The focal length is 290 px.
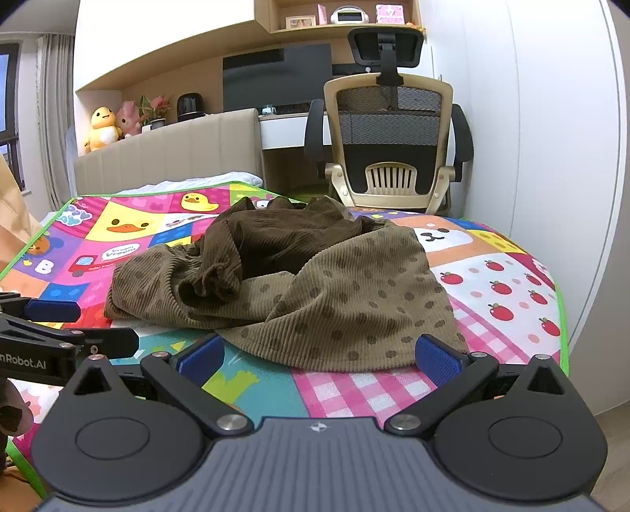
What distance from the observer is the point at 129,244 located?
1.752 ft

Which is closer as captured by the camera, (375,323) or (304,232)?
(375,323)

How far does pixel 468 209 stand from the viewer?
3.207 feet

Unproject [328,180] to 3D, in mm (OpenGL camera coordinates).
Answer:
(33, 332, -1071)

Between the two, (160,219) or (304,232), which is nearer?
(304,232)

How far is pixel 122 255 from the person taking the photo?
1.609 ft

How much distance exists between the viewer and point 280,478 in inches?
1.61

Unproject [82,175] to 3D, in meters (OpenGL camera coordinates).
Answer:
(-1.628, 0.642, -1.449)

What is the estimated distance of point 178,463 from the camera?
40 millimetres

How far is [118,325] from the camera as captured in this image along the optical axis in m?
0.283

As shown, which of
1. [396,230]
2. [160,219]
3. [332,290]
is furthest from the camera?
[160,219]

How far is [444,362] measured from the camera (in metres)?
0.102

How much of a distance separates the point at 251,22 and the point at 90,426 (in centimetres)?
170.8

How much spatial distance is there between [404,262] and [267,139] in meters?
1.263

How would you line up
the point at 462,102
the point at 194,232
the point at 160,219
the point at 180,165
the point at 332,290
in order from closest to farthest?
the point at 332,290 < the point at 194,232 < the point at 160,219 < the point at 462,102 < the point at 180,165

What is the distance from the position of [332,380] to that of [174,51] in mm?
1940

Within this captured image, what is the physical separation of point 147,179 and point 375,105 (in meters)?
1.289

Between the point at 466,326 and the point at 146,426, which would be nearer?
the point at 146,426

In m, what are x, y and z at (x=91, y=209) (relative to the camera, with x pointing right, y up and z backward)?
(-0.606, 0.157, -0.595)

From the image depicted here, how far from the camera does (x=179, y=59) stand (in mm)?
1390

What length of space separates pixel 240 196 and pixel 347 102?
48.6 centimetres

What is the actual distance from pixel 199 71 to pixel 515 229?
6.620 feet

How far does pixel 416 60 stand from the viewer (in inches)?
30.02
